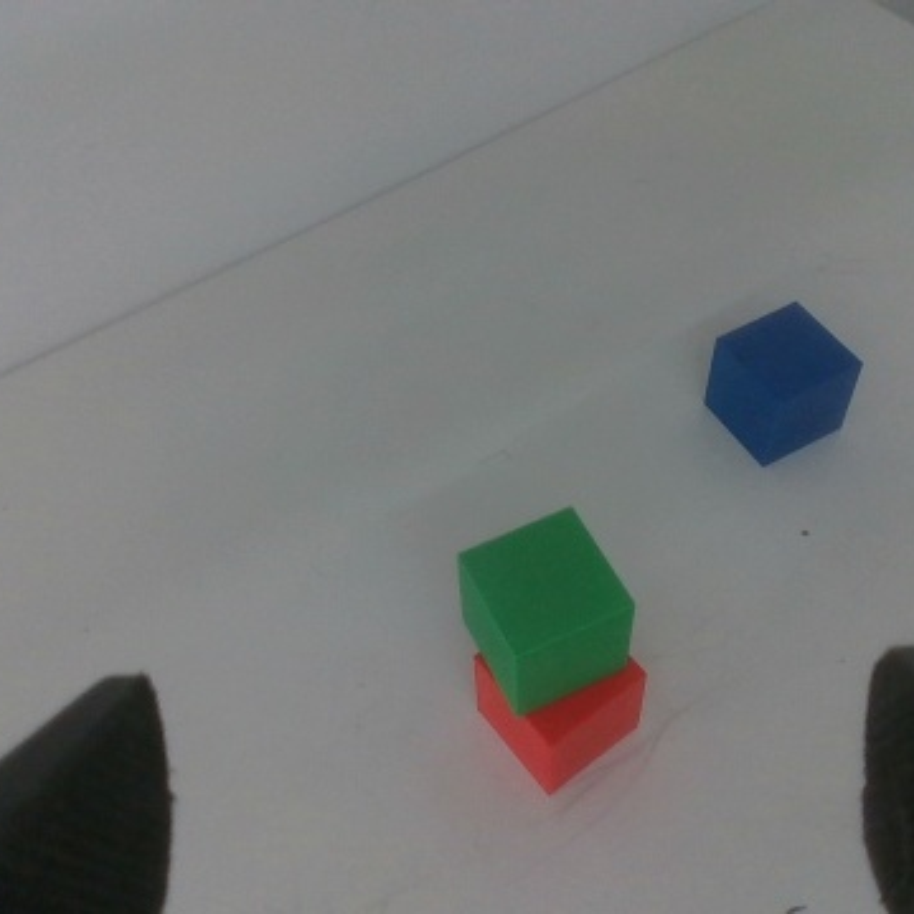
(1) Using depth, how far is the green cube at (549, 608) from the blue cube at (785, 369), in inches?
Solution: About 8.2 in.
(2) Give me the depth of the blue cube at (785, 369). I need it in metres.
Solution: Maybe 0.555 m.
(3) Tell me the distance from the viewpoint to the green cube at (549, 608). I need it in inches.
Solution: I'd say 16.4 in.
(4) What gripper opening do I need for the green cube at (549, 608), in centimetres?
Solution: roughly 5.8 cm
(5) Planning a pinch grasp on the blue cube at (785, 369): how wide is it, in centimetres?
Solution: Approximately 7.0 cm.
